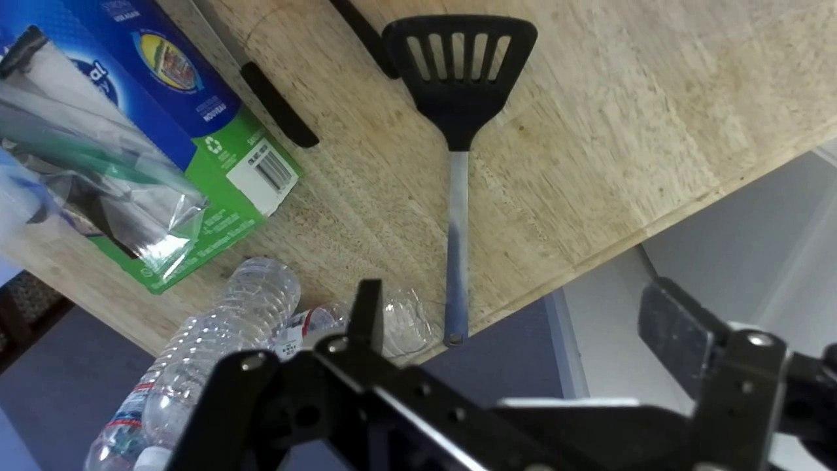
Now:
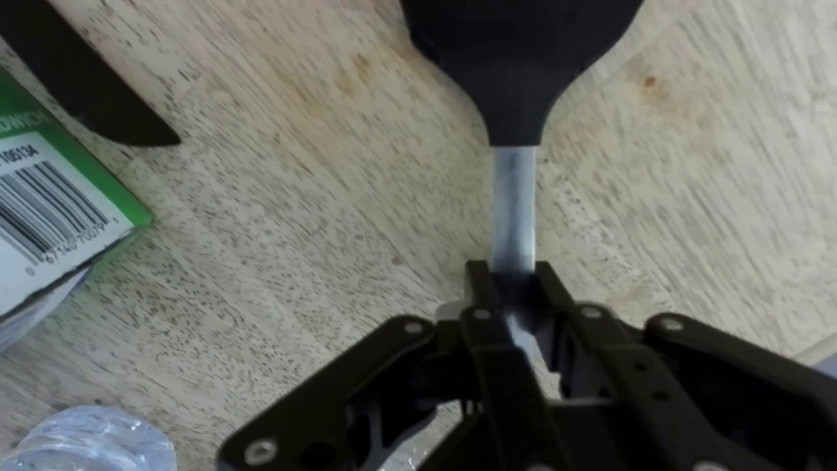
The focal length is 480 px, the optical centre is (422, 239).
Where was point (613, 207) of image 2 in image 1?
[507, 179]
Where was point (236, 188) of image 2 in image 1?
[340, 162]
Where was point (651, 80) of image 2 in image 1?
[521, 127]
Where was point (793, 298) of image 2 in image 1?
[592, 225]
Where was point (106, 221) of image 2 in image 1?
[291, 175]
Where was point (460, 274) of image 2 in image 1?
[438, 205]
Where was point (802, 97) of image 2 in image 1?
[587, 138]
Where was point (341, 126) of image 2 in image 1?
[389, 138]
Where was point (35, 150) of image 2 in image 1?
[267, 146]
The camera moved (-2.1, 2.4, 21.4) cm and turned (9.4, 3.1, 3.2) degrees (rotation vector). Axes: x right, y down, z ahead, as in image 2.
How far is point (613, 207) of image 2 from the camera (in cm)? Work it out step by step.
In image 1: (507, 179)
Lens distortion: small
Corrected for the turn = (507, 179) rotated by (-9.4, -3.1, -3.2) degrees = (479, 254)
Disparity in x = 479 - 613 = -134 px
Pixels from centre = 479 - 422 = 57 px
Depth = (focal length * move right - pixels from centre * move ahead) / disparity = (480 * (-2.1) - 57 * 21.4) / (-134) = (-1008 - 1219.8) / (-134) = -2227.8 / (-134) = 16.6 cm
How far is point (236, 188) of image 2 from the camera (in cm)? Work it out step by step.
In image 1: (340, 162)
Lens distortion: small
Corrected for the turn = (340, 162) rotated by (-9.4, -3.1, -3.2) degrees = (312, 246)
Disparity in x = 312 - 236 = 76 px
Pixels from centre = 312 - 422 = -110 px
Depth = (focal length * move right - pixels from centre * move ahead) / disparity = (480 * (-2.1) - (-110) * 21.4) / 76 = (-1008 - (-2354)) / 76 = 1346 / 76 = 17.7 cm
